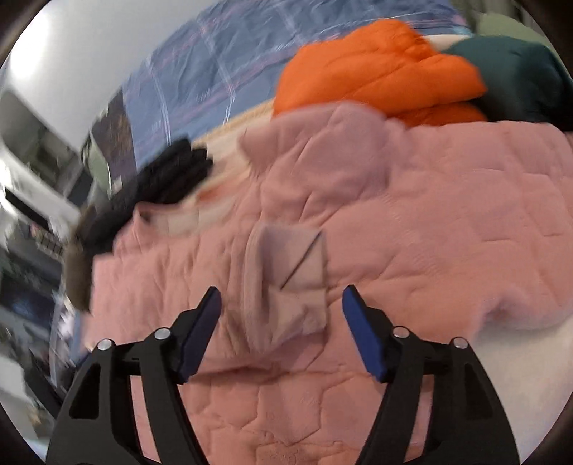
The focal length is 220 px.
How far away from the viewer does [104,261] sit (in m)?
0.28

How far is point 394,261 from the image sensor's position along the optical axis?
0.13 meters

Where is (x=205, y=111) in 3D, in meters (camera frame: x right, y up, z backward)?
(-0.303, 0.471, -0.723)

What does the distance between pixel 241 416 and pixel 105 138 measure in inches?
57.55

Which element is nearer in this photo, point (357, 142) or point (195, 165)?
point (357, 142)

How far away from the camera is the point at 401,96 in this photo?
13.8 centimetres

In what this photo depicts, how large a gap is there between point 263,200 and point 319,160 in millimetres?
69

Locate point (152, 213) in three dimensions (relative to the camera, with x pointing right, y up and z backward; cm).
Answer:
(-19.4, 3.0, -28.6)

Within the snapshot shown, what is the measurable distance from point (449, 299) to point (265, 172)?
0.19 meters

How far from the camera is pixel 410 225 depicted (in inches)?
5.14

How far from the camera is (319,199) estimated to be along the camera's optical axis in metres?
0.17

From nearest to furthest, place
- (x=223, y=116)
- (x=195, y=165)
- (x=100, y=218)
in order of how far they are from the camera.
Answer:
1. (x=100, y=218)
2. (x=195, y=165)
3. (x=223, y=116)

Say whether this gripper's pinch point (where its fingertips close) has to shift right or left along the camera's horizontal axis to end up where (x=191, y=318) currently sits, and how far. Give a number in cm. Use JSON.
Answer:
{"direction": "left", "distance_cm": 4.1}

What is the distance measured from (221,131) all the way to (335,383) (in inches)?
24.02

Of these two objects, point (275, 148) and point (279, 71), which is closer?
point (275, 148)

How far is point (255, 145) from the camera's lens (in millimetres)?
199

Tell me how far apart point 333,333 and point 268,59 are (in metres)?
0.81

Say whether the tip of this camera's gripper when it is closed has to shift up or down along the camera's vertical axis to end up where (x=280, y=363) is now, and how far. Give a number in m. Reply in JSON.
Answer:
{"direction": "down", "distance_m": 0.056}

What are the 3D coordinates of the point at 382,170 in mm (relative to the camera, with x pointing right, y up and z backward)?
(73, 47, -148)

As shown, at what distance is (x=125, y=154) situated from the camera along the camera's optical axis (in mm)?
926

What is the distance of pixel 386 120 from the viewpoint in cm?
15.1

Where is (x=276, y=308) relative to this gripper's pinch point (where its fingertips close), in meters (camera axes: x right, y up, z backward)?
(-0.005, -0.011, -0.005)

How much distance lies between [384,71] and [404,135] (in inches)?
2.49

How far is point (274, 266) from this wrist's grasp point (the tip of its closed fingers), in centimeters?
2.4

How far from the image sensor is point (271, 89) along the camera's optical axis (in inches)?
23.13

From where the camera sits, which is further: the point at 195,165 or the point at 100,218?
the point at 195,165

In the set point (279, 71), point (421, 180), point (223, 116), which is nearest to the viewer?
point (421, 180)
